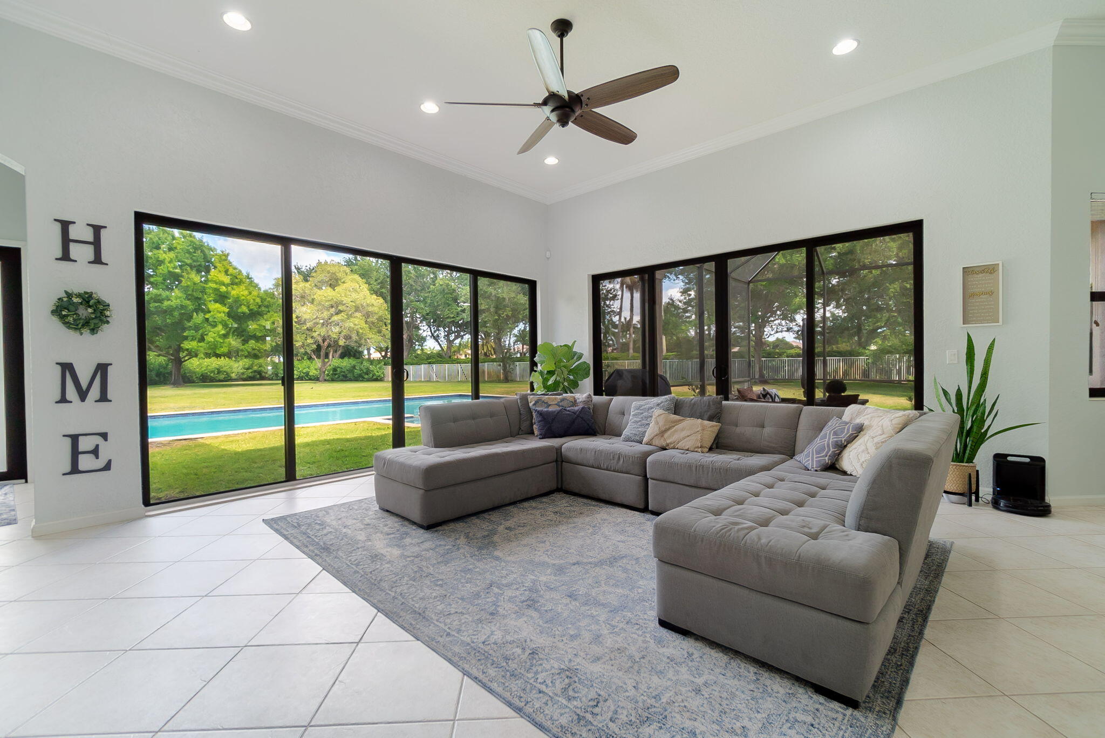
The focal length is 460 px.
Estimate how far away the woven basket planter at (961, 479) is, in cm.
349.2
